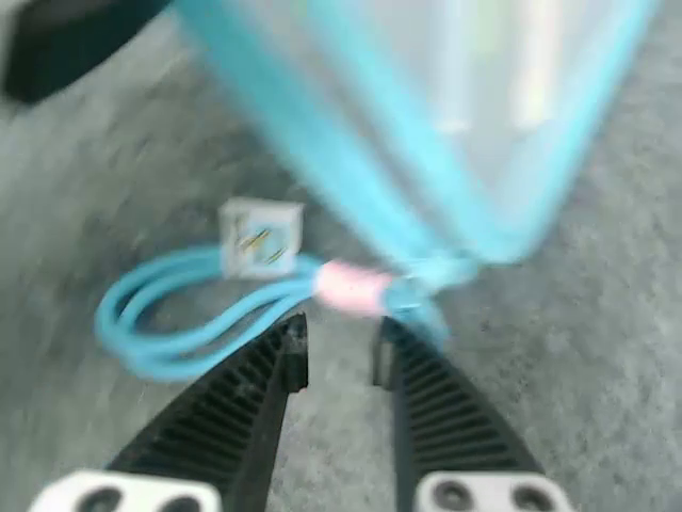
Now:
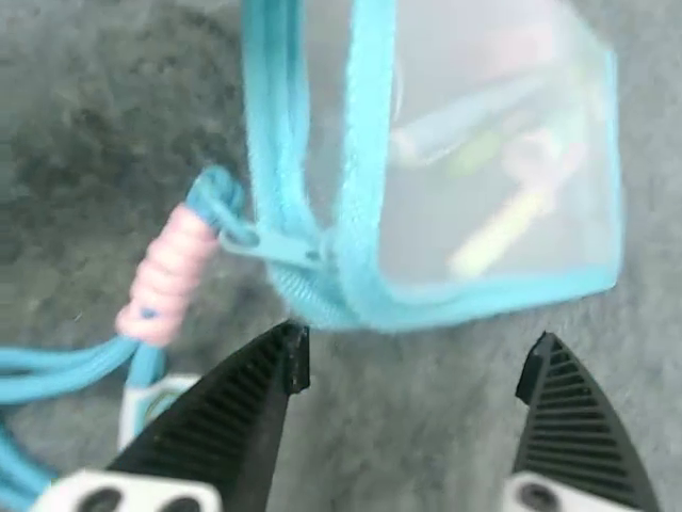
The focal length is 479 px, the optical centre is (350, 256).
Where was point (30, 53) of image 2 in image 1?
[28, 186]
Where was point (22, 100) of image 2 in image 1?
[38, 230]
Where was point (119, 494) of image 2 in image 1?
on the gripper
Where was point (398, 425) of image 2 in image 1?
hidden
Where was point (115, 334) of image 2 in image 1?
hidden
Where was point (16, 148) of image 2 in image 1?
[48, 272]
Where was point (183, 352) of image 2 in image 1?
hidden
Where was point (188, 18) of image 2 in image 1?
[141, 96]
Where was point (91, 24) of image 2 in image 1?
[64, 138]
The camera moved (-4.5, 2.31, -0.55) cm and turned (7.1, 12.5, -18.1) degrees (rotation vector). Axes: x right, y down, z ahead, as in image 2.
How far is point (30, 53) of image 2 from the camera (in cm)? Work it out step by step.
Match in image 1: (28, 186)
Lens distortion: small
With the camera's turn undone = (28, 186) rotated by (-7.1, -12.5, 18.1) degrees = (-101, 108)
Disparity in x = -101 − 30 = -131 px
Pixels from centre = -101 − 350 = -451 px
Depth = (focal length × move right − pixels from centre × move ahead) / disparity = (479 × (-4.5) − (-451) × (-0.55)) / (-131) = (-2155.5 − 248.05) / (-131) = -2403.55 / (-131) = 18.3 cm
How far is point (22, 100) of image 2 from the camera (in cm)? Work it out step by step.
Match in image 1: (38, 230)
Lens distortion: small
With the camera's turn undone = (38, 230) rotated by (-7.1, -12.5, 18.1) degrees = (-111, 158)
Disparity in x = -111 − 22 = -133 px
Pixels from centre = -111 − 350 = -461 px
Depth = (focal length × move right − pixels from centre × move ahead) / disparity = (479 × (-4.5) − (-461) × (-0.55)) / (-133) = (-2155.5 − 253.55) / (-133) = -2409.05 / (-133) = 18.1 cm
